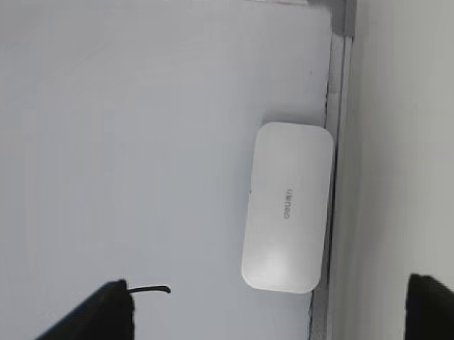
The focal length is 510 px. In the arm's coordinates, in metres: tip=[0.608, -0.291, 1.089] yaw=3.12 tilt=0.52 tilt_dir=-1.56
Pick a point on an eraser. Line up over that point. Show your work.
Eraser: pixel (288, 208)
Spot straight below the gripper: (268, 272)
Gap right in the image ≈ 0.017 m
Gap up in the image ≈ 0.050 m
Image right, in the arm's axes = (cos(yaw), sin(yaw)) = (cos(3.12), sin(3.12)) = (-1.000, 0.022)
Image up, in the arm's axes = (-sin(yaw), cos(yaw)) = (-0.022, -1.000)
Move = gap right × image right + gap up × image up = 0.017 × (-1.000, 0.022) + 0.050 × (-0.022, -1.000) = (-0.018, -0.050) m
Goal = tip + move = (0.608, -0.291) + (-0.018, -0.050) = (0.590, -0.341) m
Distance to move = √((-0.018)² + (-0.050)²) = 0.053 m
Already lined up (within 0.02 m)? 0.053 ≥ 0.02, so no
